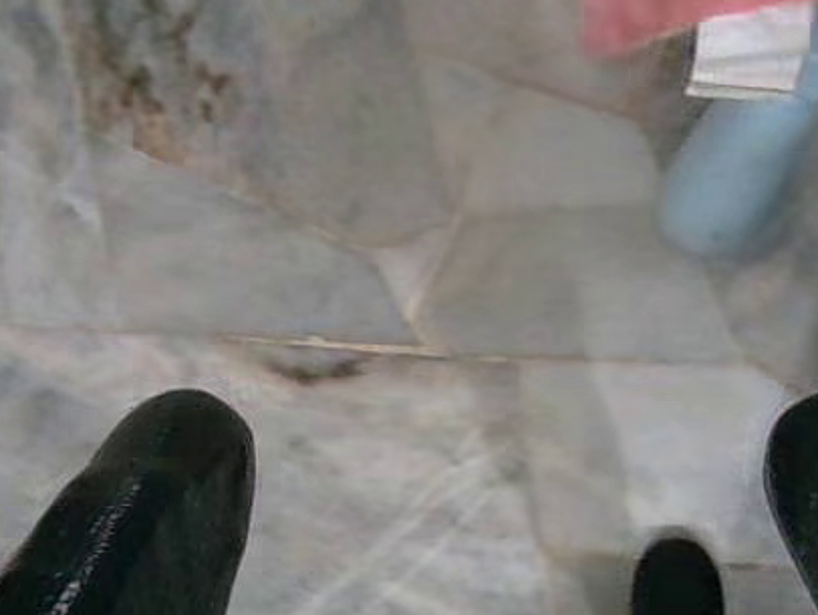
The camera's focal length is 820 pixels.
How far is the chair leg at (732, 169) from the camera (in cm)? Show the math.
True span ≈ 7.7 cm
Edges: (681, 147), (782, 192)
Span in pixels = sqrt((782 - 681)^2 + (192 - 147)^2) = 111 px
Depth = focal length * true span / span in pixels = 820 * 7.7 / 111 = 56.9 cm
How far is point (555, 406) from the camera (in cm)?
68.7
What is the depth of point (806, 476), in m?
0.10
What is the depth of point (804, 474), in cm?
9.7
